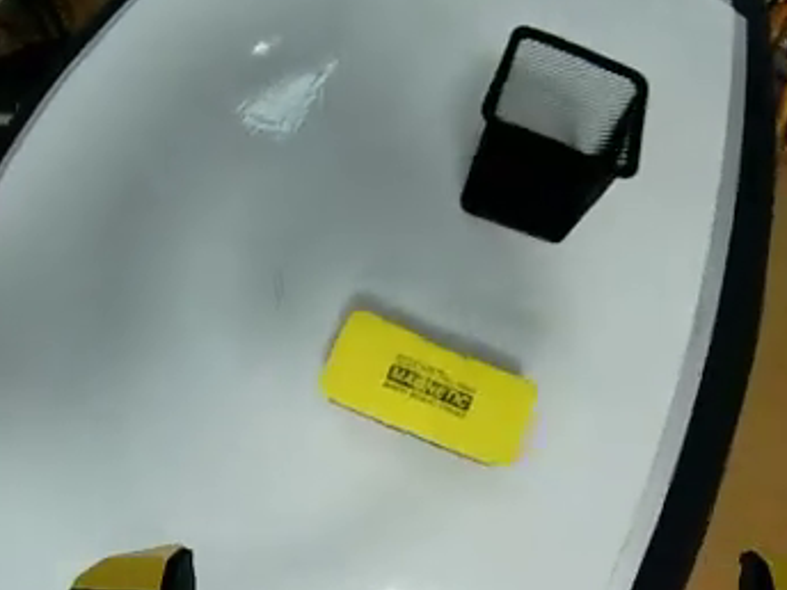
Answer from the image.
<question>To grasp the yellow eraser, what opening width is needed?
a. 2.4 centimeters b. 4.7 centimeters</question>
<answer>b</answer>
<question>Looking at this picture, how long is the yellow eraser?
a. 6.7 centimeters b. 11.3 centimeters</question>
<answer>b</answer>
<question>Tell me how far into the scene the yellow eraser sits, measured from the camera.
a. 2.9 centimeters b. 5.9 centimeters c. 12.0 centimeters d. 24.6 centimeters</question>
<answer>d</answer>
